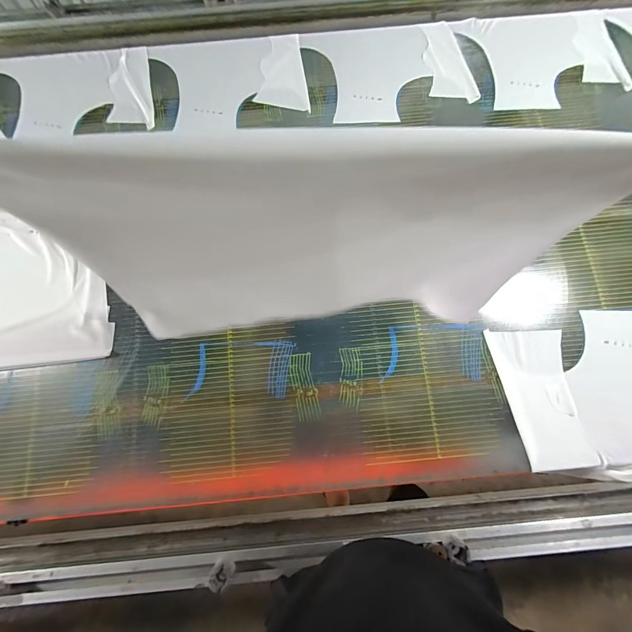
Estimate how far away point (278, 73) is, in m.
0.816
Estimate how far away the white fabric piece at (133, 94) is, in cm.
83.3
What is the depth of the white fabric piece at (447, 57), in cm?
81.2
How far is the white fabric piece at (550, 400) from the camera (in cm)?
60.8
